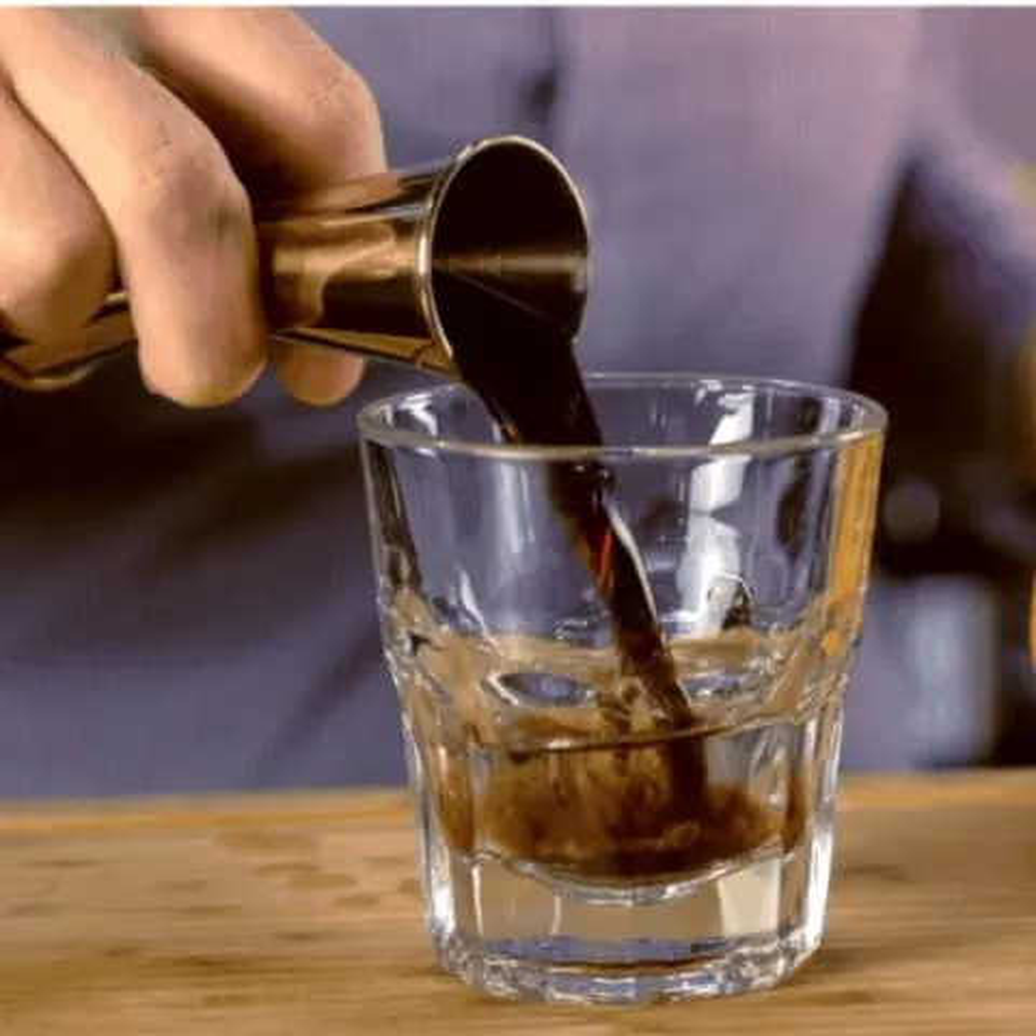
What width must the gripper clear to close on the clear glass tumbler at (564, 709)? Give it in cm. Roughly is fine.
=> It's about 7 cm across.
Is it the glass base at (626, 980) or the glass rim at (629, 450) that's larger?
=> The bigger one is the glass rim.
